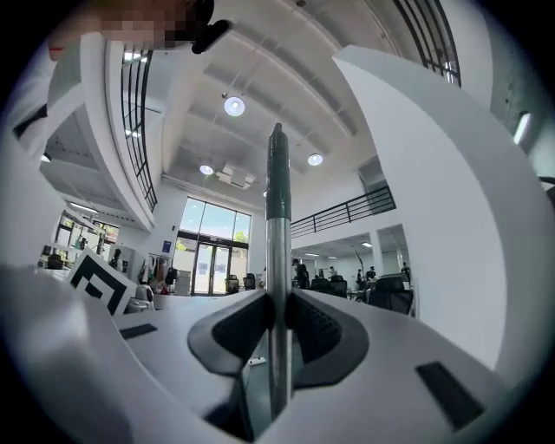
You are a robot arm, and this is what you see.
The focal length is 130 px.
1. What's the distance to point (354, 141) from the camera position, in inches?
Roughly 177.3 inches.
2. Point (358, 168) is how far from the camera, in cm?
Roughly 447.8 centimeters.
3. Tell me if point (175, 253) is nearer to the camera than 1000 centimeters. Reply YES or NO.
YES.
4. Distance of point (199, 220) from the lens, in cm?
Roughly 595.7 centimeters.
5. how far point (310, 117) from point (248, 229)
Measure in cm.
Roughly 634.7 centimeters.
